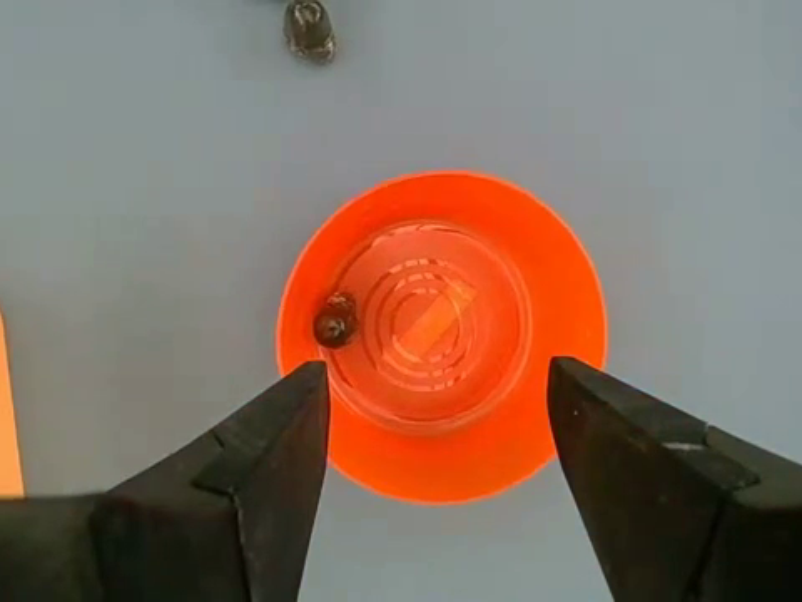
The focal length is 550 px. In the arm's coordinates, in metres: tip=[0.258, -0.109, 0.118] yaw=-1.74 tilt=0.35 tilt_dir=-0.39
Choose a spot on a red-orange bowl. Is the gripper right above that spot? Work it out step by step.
Red-orange bowl: pixel (436, 335)
Spot straight below the gripper: (388, 339)
Error right in the picture ≈ 0.020 m
Error up in the picture ≈ 0.001 m
Picture right, in the arm's axes = (cos(yaw), sin(yaw)) = (cos(-1.74), sin(-1.74)) = (-0.168, -0.986)
Picture up, in the arm's axes = (-sin(yaw), cos(yaw)) = (0.986, -0.168)
Move = error right * picture right + error up * picture up = 0.020 * (-0.168, -0.986) + 0.001 * (0.986, -0.168) = (-0.002, -0.020) m
New position = tip + move = (0.258, -0.109) + (-0.002, -0.020) = (0.256, -0.129) m
Length of the move = sqrt((-0.002)^2 + (-0.020)^2) = 0.02010 m
Lined up (within 0.02 m)? 0.02010 >= 0.02, so no
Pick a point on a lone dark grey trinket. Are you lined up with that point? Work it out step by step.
Lone dark grey trinket: pixel (308, 27)
Spot straight below the gripper: (388, 339)
Error right in the picture ≈ -0.034 m
Error up in the picture ≈ 0.120 m
Picture right, in the arm's axes = (cos(yaw), sin(yaw)) = (cos(-1.74), sin(-1.74)) = (-0.168, -0.986)
Picture up, in the arm's axes = (-sin(yaw), cos(yaw)) = (0.986, -0.168)
Move = error right * picture right + error up * picture up = -0.034 * (-0.168, -0.986) + 0.120 * (0.986, -0.168) = (0.124, 0.013) m
New position = tip + move = (0.258, -0.109) + (0.124, 0.013) = (0.382, -0.096) m
Length of the move = sqrt(0.124^2 + 0.013^2) = 0.125 m
Lined up (within 0.02 m)? 0.125 >= 0.02, so no
